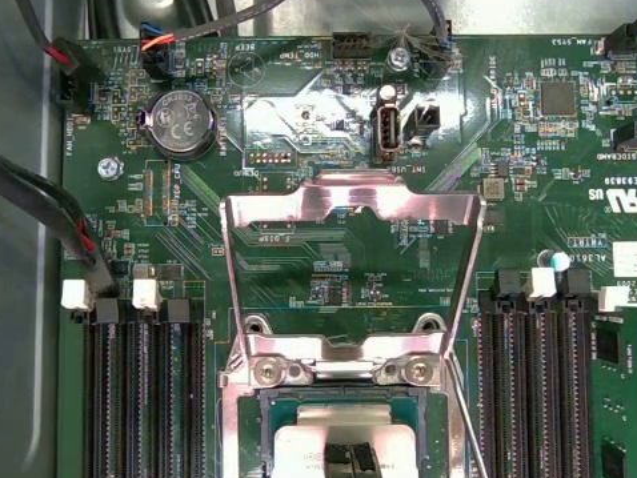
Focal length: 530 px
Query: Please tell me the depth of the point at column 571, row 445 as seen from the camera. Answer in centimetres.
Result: around 16.0 cm
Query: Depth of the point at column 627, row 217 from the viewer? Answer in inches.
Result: around 6.7 in
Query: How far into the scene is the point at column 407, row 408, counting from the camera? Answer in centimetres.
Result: around 15.9 cm
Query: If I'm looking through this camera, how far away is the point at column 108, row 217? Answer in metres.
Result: around 0.168 m
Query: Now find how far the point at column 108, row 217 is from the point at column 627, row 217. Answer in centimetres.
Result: around 16.7 cm
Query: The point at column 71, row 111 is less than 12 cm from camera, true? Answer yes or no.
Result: no
